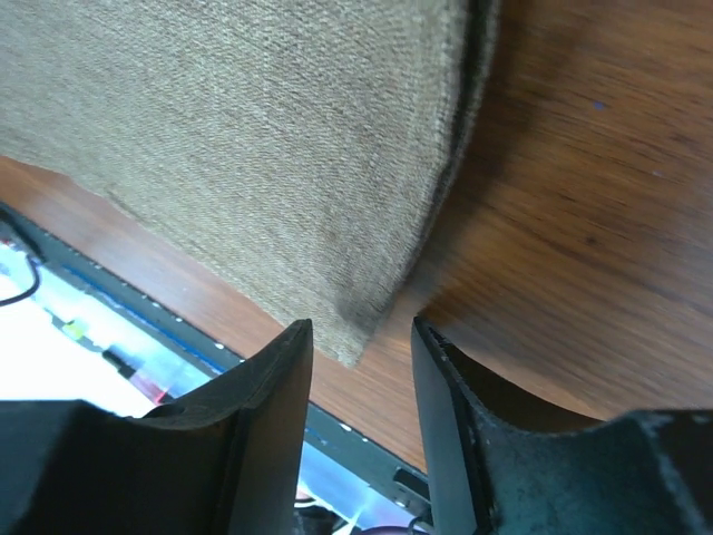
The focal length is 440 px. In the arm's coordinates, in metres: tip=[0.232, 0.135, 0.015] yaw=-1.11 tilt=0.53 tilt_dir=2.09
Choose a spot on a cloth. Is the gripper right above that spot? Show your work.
Cloth: pixel (281, 138)
Spot straight below the gripper: (370, 313)
Error right in the image ≈ -0.026 m
Error up in the image ≈ 0.063 m
Image right, in the arm's axes = (cos(yaw), sin(yaw)) = (cos(-1.11), sin(-1.11)) = (0.445, -0.896)
Image up, in the arm's axes = (-sin(yaw), cos(yaw)) = (0.896, 0.445)
Move = error right * image right + error up * image up = -0.026 * (0.445, -0.896) + 0.063 * (0.896, 0.445) = (0.045, 0.051) m
Goal = tip + move = (0.232, 0.135) + (0.045, 0.051) = (0.277, 0.186) m
Length of the move = sqrt(0.045^2 + 0.051^2) = 0.068 m
Lined up (within 0.02 m)? 0.068 >= 0.02, so no
